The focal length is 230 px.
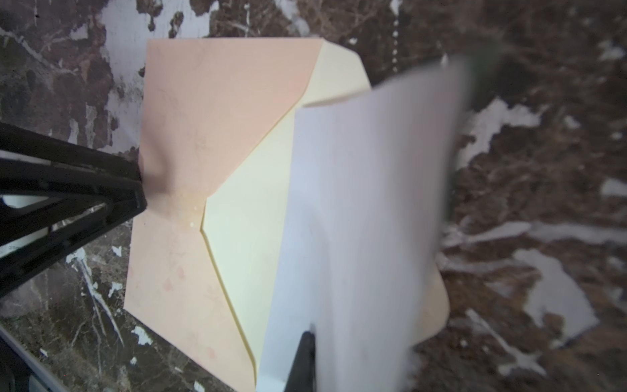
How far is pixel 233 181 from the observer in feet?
0.36

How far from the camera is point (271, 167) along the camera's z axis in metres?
0.10

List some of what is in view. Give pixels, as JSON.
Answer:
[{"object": "letter", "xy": [359, 204]}]

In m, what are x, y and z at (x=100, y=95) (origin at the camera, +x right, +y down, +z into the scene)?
(-0.144, -0.064, 0.153)

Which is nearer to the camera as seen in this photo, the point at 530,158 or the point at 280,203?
the point at 530,158

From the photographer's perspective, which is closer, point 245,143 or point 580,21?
point 580,21

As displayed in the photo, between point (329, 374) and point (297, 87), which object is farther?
point (297, 87)

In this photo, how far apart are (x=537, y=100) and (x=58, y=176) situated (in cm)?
16.9

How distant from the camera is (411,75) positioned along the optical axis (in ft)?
0.26

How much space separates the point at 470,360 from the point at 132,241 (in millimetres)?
187

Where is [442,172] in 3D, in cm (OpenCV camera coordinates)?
(4.4, -0.7, 7.6)

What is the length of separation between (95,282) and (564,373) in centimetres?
25.9

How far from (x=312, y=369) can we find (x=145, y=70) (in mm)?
167

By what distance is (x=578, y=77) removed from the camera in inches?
2.47

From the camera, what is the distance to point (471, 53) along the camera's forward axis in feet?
0.24

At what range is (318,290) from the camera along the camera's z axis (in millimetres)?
94

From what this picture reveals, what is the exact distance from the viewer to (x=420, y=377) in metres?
0.08

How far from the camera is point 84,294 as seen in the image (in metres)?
0.17
